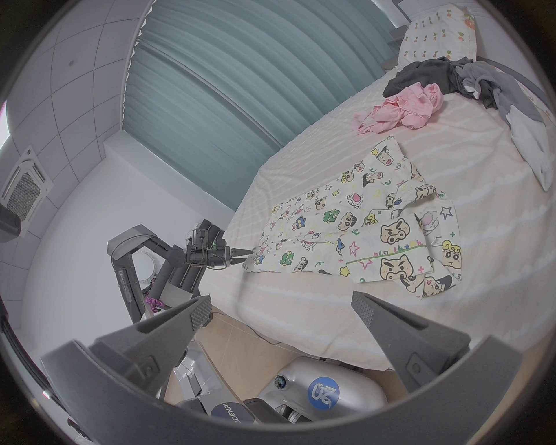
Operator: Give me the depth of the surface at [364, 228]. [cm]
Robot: The surface at [364, 228] sits about 25.8 cm away.
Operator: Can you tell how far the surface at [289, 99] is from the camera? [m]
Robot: Around 1.203 m.
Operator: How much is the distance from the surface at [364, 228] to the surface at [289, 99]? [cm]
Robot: Just about 153.7 cm.
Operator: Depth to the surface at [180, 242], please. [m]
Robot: Around 2.179 m.
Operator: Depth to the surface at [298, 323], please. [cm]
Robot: About 28.4 cm.
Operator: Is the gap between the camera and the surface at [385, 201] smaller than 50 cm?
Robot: yes
